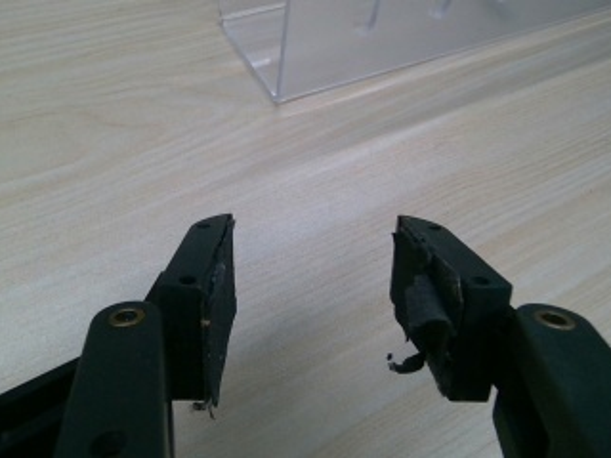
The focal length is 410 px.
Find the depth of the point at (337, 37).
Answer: Around 209 mm.
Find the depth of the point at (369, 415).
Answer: Around 121 mm.
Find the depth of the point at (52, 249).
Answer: Around 132 mm.
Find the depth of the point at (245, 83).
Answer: Around 187 mm.
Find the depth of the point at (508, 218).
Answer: Around 167 mm.
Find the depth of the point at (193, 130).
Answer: Around 168 mm.
